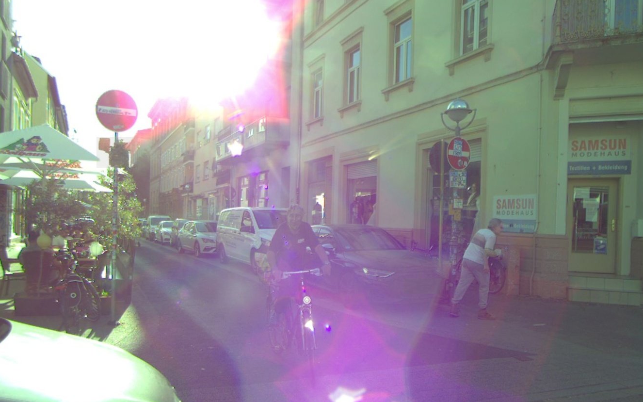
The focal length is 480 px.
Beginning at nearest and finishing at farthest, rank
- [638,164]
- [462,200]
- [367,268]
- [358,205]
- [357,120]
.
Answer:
[367,268] < [638,164] < [462,200] < [357,120] < [358,205]

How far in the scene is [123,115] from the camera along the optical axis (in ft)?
22.0

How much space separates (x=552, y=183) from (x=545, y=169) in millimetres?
303

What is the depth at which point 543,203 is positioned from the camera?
1025 cm

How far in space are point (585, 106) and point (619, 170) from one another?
1.57 m

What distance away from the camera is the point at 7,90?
20.3m

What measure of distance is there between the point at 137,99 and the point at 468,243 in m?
5.59

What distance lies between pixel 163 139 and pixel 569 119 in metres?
51.2

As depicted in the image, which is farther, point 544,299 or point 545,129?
point 545,129

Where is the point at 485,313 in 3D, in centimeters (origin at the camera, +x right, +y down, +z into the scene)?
(266, 179, 803)

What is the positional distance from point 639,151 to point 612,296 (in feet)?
9.29

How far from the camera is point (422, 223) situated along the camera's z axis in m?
13.9

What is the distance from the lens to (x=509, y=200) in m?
11.0

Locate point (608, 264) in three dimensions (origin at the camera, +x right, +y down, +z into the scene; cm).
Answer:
(614, 133, 1083)

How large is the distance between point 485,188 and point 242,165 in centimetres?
1784

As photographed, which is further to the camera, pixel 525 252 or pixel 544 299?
pixel 525 252

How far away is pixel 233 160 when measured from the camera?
2872cm

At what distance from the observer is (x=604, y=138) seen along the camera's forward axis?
1076cm

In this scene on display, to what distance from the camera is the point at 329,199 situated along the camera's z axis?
1831cm

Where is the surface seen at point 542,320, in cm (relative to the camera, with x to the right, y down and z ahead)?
(351, 184, 790)

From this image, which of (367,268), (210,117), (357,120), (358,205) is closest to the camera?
(367,268)

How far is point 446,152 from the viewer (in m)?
9.05

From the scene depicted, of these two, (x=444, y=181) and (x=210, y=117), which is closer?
(x=444, y=181)
